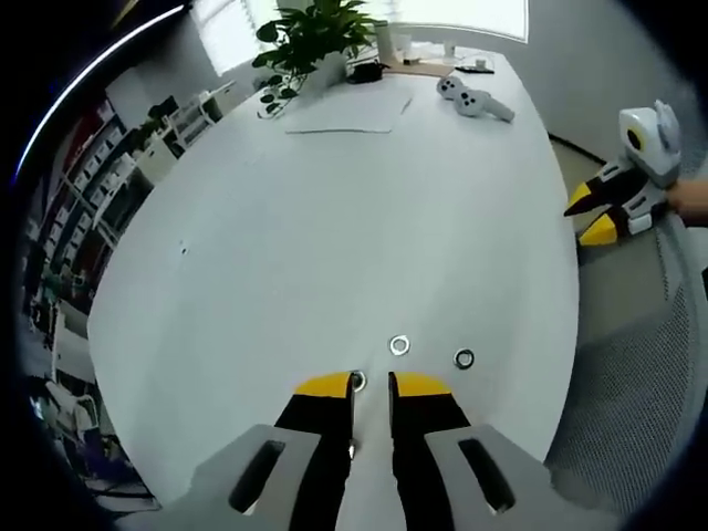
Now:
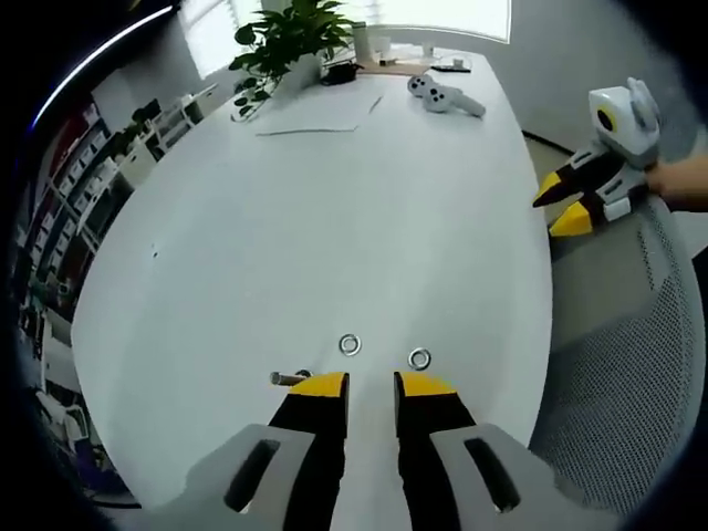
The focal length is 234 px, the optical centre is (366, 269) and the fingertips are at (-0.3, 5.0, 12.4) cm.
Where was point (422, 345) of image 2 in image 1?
[464, 345]
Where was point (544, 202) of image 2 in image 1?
[574, 212]
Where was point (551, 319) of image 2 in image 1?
[576, 323]
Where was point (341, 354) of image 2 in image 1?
[389, 355]
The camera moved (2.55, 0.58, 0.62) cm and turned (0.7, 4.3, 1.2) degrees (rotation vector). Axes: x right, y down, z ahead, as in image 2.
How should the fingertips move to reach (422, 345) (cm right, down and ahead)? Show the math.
In image 1: (464, 345)
Lens distortion: too large to triangulate
Depth by eye ≈ 19.2 cm
Right of the camera ≈ 4.9 cm
Down from the camera ≈ 6.7 cm
Offset = (right, down, depth) − fingertips = (4.9, 6.7, 19.2) − (-0.3, 5.0, 12.4) = (5.2, 1.7, 6.8) cm
If I closed now, would that point be between the fingertips? no
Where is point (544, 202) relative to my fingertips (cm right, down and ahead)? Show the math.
In image 1: (574, 212)
Lens distortion: too large to triangulate
Depth by eye ≈ 20.1 cm
Right of the camera ≈ 20.4 cm
Down from the camera ≈ -7.5 cm
Offset = (right, down, depth) − fingertips = (20.4, -7.5, 20.1) − (-0.3, 5.0, 12.4) = (20.7, -12.5, 7.7) cm
If I closed now, would that point be between the fingertips? no
